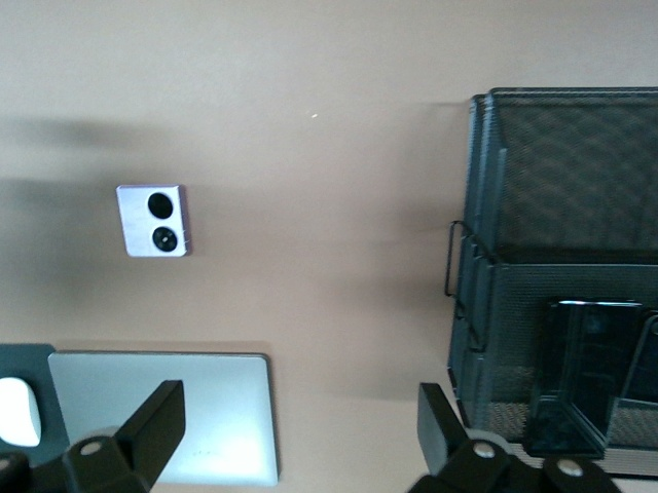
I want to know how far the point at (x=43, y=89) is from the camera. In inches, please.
It's about 17.8 inches away.

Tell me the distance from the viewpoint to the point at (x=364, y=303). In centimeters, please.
Approximately 49.0 centimeters.

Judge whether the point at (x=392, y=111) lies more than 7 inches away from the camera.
Yep

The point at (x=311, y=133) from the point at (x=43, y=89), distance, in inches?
They're about 12.3 inches apart.

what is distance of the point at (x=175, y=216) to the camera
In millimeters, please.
Estimated at 468 millimeters.

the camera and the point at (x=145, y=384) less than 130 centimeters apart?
Yep

